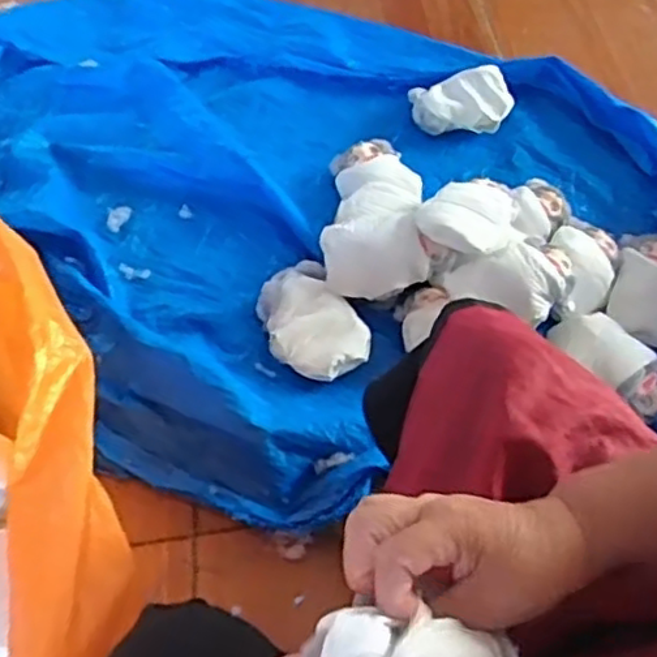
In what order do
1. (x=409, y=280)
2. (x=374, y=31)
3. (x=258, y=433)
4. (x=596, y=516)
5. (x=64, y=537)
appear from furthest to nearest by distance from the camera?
1. (x=374, y=31)
2. (x=409, y=280)
3. (x=258, y=433)
4. (x=64, y=537)
5. (x=596, y=516)

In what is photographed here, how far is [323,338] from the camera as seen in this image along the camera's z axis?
1038mm

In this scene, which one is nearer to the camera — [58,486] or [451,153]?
[58,486]

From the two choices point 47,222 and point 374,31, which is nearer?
point 47,222

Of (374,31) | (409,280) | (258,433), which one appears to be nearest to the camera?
(258,433)

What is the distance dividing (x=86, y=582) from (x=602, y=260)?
0.787m

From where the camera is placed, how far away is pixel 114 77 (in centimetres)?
132.5

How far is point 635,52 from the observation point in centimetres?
142.6

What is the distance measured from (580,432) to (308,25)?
3.687ft

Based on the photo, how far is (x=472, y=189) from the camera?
108.7cm

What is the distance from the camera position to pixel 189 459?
1.028 metres

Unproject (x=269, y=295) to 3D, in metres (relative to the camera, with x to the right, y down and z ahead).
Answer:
(-0.080, -0.050, 1.095)

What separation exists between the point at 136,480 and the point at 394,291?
1.328 feet

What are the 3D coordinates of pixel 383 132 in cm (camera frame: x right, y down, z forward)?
(9.7, -34.6, 131.9)

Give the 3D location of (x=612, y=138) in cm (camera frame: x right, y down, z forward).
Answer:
(48.8, -32.5, 125.1)

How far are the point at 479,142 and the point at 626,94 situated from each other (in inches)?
17.00

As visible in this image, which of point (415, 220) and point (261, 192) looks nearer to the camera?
point (415, 220)

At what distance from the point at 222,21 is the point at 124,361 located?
2.393 feet

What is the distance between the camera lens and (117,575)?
0.728 m

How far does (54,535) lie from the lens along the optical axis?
0.705m

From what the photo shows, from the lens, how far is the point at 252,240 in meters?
1.209

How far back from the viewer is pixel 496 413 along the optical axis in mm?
532

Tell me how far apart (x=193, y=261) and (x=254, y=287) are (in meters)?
0.108
